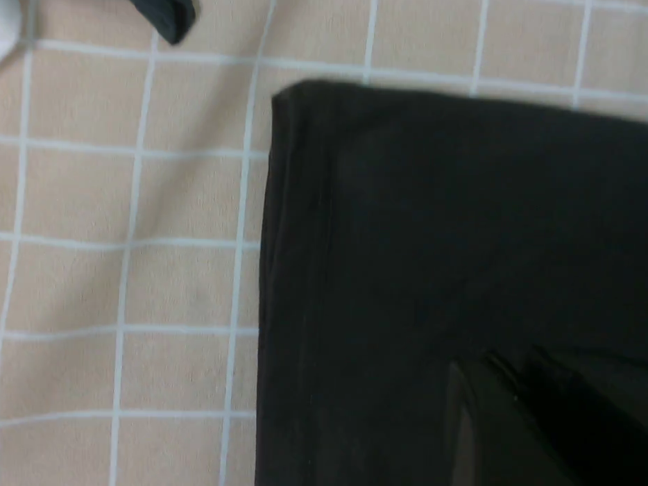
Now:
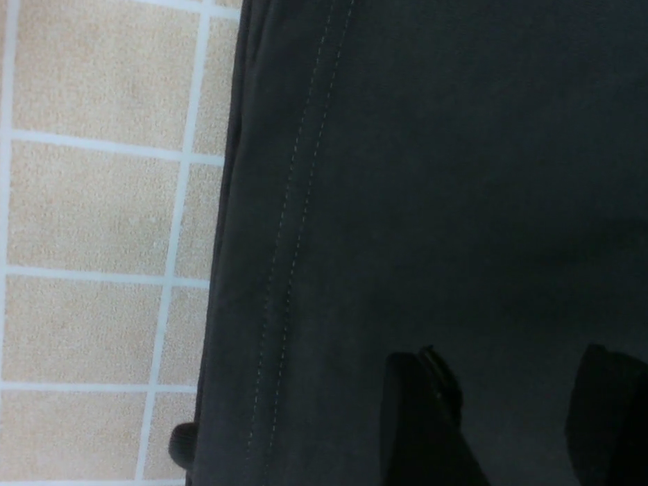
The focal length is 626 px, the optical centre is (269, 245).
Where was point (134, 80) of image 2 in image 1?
[197, 288]
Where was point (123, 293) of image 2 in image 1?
[195, 425]
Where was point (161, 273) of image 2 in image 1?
[221, 408]
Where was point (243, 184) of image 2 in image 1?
[269, 347]
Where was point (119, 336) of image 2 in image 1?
[193, 456]
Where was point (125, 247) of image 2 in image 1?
[195, 393]
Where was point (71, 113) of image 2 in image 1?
[159, 312]
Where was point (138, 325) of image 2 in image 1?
[206, 448]
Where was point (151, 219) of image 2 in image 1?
[211, 373]
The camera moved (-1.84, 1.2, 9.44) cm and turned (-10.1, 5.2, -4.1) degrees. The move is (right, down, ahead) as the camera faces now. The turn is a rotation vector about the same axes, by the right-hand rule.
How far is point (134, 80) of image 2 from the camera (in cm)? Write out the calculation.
Match in image 1: (197, 288)
Lens distortion: small
With the camera's turn undone = (197, 288) rotated by (10.1, -5.2, 4.1) degrees = (139, 170)
Shift in y = 170 − 80 = 90 px
Pixels from centre = 170 − 245 = -75 px
Depth = (focal length × move down − pixels from centre × move ahead) ÷ shift = (626 × 1.2 − (-75) × 9.44) ÷ 90 = (751.2 − (-708)) ÷ 90 = 1459.2 ÷ 90 = 16.2 cm
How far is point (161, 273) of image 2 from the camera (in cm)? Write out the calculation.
Match in image 1: (221, 408)
Lens distortion: small
With the camera's turn undone = (221, 408) rotated by (10.1, -5.2, 4.1) degrees = (158, 290)
Shift in y = 290 − 273 = 17 px
Pixels from centre = 290 − 245 = 45 px
Depth = (focal length × move down − pixels from centre × move ahead) ÷ shift = (626 × 1.2 − 45 × 9.44) ÷ 17 = (751.2 − 424.8) ÷ 17 = 326.4 ÷ 17 = 19.2 cm
